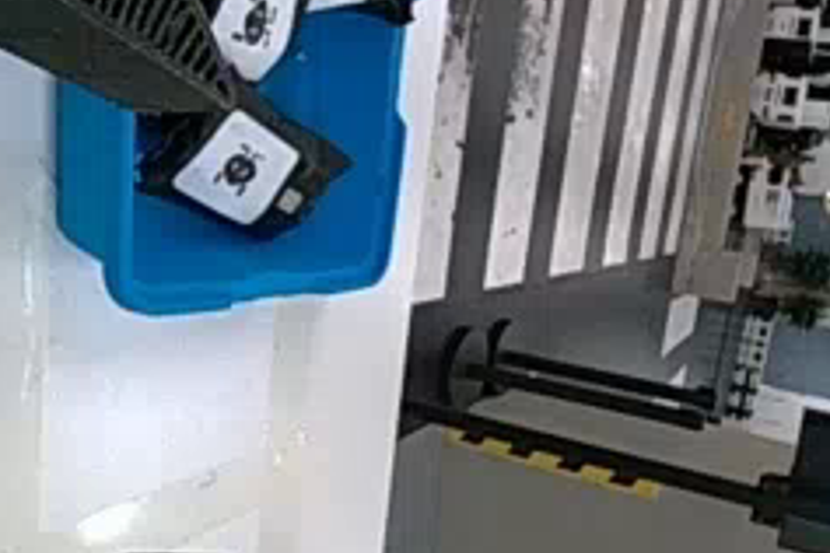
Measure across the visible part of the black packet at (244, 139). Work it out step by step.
Real span ≈ 7.5 cm
Endpoints: (214, 215), (261, 98)
Span in pixels = sqrt((261 - 214)^2 + (215 - 98)^2) = 126 px
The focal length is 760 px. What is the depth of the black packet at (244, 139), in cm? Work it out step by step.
Distance from the camera = focal length * real span / span in pixels = 760 * 7.5 / 126 = 45.2 cm
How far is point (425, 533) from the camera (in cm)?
278.5
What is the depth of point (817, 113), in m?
9.295
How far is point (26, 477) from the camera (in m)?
0.402
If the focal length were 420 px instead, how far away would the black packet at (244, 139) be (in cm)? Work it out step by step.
Distance from the camera = focal length * real span / span in pixels = 420 * 7.5 / 126 = 25.0 cm
